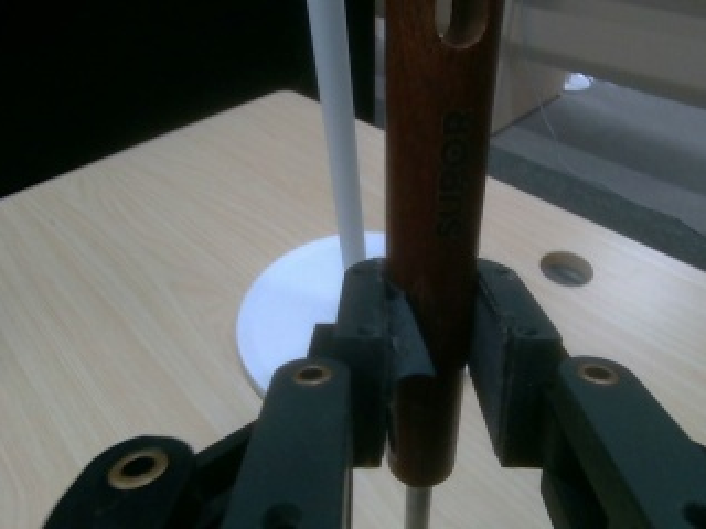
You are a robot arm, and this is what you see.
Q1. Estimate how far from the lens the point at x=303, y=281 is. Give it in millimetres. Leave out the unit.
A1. 440

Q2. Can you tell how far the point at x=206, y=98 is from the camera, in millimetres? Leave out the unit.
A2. 1229

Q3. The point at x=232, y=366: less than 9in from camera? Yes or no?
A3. no

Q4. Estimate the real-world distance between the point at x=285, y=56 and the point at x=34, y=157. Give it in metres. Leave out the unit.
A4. 0.676

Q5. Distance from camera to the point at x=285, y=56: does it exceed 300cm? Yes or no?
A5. no

